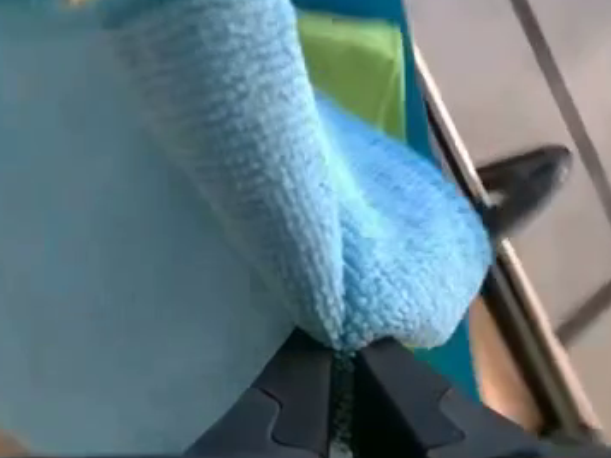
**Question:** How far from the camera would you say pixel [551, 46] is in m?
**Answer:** about 1.740 m

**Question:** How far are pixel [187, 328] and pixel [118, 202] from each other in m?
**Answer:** about 0.035 m

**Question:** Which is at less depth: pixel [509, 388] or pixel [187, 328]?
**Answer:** pixel [187, 328]

